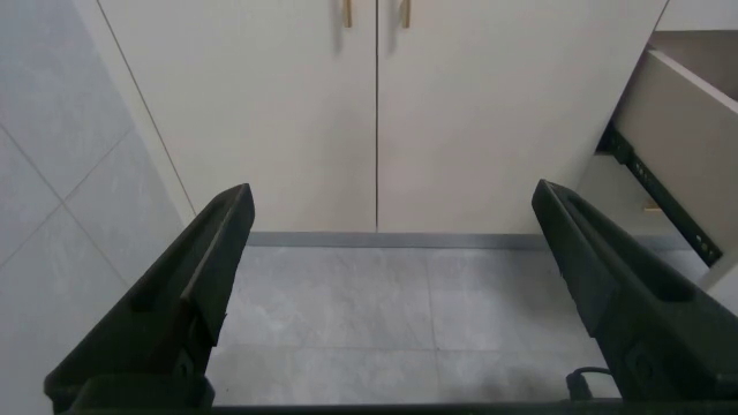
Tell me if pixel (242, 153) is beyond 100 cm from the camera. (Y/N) N
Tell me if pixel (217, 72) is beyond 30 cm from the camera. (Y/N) Y
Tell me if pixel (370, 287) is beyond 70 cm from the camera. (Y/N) Y
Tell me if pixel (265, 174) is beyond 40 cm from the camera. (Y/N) Y
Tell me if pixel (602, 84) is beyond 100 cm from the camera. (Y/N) N
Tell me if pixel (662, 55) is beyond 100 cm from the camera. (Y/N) N
